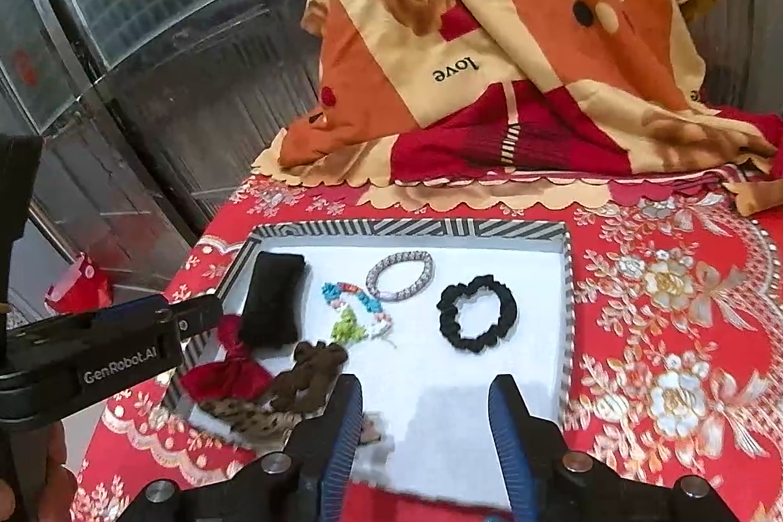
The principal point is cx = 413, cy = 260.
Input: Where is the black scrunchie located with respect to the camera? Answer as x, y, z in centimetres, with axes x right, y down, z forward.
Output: (5.5, -0.2, 32.9)
